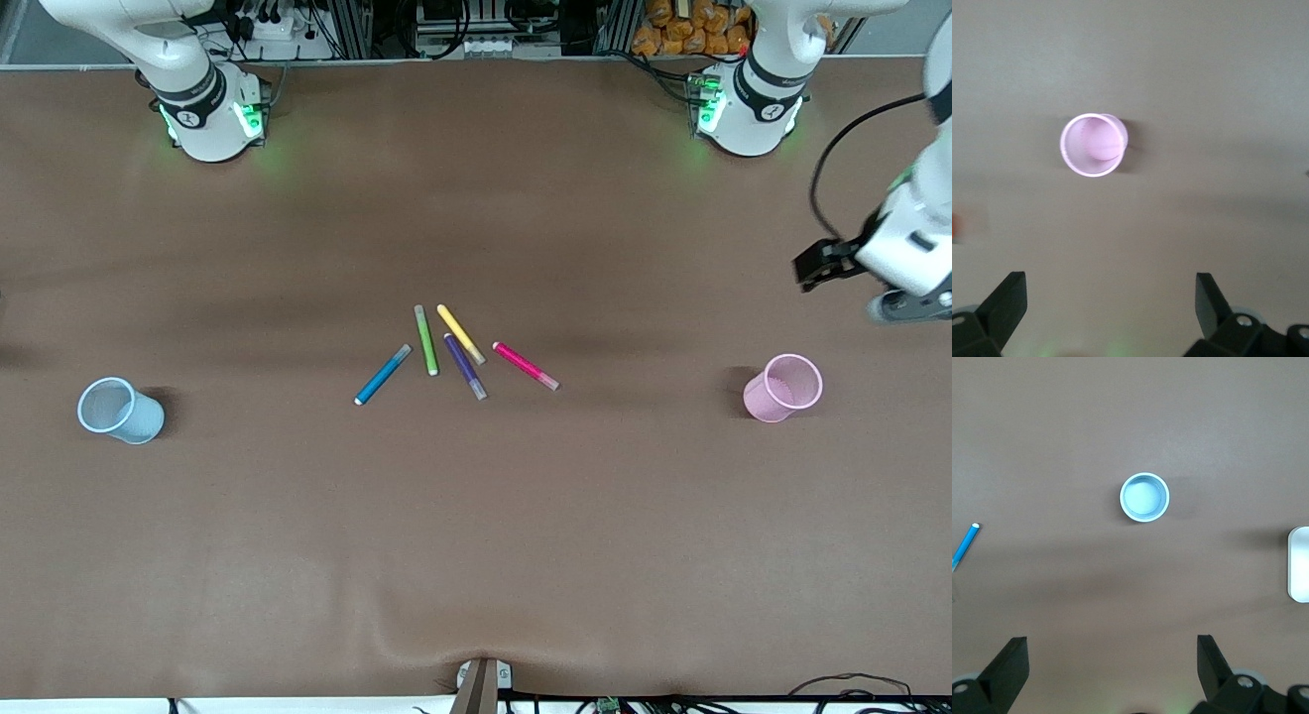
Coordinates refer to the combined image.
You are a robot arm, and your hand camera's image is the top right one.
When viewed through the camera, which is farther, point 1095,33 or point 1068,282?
point 1068,282

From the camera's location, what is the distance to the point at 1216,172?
497 millimetres

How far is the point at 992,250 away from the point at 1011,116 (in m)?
0.269

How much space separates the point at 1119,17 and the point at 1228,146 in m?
0.270

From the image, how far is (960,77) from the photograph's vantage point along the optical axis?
0.492 meters

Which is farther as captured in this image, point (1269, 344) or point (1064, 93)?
point (1064, 93)

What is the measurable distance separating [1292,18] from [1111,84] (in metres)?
0.289

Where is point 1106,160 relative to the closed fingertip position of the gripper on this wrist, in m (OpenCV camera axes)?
(-0.030, -0.096, 0.339)

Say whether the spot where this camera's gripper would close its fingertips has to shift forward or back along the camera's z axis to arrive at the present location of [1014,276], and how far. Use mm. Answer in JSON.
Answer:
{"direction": "back", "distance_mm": 21}

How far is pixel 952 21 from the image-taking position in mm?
470

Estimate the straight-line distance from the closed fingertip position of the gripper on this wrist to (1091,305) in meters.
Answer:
0.469

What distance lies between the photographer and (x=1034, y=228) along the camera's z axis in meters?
0.552

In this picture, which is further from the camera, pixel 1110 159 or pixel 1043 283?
pixel 1043 283

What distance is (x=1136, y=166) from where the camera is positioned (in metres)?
0.506

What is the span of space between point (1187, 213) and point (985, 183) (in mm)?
381

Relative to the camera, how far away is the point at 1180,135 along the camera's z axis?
19.14 inches

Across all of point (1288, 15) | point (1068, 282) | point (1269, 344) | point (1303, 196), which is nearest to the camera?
point (1269, 344)

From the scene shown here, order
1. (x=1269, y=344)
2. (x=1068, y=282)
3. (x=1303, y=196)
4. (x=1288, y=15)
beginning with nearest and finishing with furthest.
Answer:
1. (x=1269, y=344)
2. (x=1288, y=15)
3. (x=1303, y=196)
4. (x=1068, y=282)

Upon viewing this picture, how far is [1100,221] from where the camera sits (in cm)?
53.7

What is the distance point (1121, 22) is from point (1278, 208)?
407mm

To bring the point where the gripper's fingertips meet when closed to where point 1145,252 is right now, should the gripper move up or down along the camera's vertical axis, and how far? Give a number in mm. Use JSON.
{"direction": "down", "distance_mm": 76}

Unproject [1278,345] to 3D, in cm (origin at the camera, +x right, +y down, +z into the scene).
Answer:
(5.1, 5.8, 9.8)

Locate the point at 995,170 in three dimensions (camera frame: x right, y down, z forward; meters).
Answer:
(-0.249, -0.014, 0.530)

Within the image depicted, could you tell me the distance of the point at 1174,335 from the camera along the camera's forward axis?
586 millimetres

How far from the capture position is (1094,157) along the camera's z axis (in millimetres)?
505

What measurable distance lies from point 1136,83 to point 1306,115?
28.0cm

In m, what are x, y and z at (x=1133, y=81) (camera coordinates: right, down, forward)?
(0.005, -0.158, 0.471)
